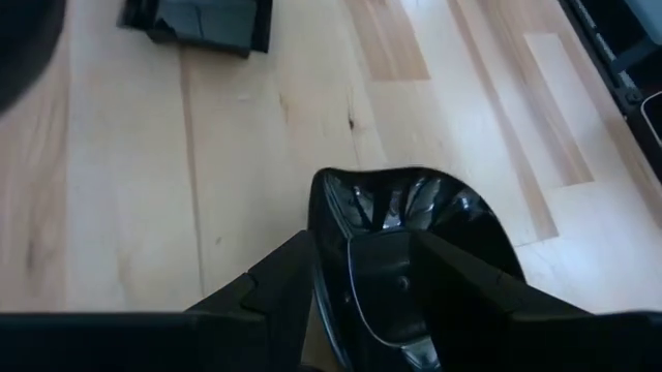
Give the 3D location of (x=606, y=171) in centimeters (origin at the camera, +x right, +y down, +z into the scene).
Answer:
(16.8, -1.1, 20.3)

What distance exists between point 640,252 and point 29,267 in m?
0.287

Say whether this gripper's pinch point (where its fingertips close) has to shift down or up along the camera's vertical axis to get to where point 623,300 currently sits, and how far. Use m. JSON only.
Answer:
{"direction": "down", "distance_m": 0.038}

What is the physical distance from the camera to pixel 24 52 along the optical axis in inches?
5.49

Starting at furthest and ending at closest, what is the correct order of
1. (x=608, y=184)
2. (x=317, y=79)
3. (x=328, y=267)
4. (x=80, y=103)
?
(x=608, y=184)
(x=317, y=79)
(x=80, y=103)
(x=328, y=267)

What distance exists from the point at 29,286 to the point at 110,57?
0.099m

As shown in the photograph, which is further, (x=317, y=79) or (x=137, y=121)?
(x=317, y=79)

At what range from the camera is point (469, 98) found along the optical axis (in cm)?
19.5

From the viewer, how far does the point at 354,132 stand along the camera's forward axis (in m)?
0.167

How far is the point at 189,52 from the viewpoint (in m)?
0.159

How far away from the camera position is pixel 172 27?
154mm

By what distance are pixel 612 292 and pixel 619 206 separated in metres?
0.055

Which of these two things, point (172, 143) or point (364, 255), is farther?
point (172, 143)

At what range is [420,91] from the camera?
18.7 cm

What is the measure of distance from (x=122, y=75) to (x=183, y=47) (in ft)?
0.101

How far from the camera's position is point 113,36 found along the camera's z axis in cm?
15.2

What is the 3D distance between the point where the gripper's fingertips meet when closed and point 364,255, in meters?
0.013

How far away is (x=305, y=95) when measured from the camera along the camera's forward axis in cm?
16.7

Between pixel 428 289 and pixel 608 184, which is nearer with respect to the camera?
pixel 428 289

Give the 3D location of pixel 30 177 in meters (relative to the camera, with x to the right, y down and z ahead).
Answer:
(-0.113, -0.005, 0.124)

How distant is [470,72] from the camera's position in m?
0.203

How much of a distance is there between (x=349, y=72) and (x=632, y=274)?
0.188m

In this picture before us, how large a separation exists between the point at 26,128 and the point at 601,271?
27.4 cm

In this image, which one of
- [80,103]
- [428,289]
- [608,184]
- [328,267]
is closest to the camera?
[428,289]

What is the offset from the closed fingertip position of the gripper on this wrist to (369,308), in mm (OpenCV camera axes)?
(2, 22, 5)

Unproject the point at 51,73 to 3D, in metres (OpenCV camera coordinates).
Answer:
(-0.118, -0.049, 0.139)

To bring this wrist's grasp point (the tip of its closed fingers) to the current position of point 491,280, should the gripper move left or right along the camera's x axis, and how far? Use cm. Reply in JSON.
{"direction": "right", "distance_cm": 2.3}
